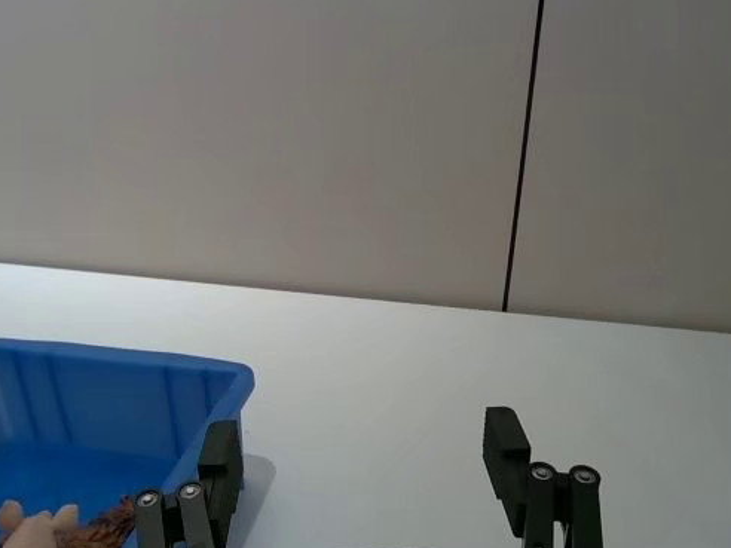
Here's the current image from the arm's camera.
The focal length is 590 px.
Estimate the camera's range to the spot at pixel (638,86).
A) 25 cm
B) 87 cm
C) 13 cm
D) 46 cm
D

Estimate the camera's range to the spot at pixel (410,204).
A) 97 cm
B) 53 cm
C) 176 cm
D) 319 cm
B

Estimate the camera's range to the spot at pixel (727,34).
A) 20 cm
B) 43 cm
B

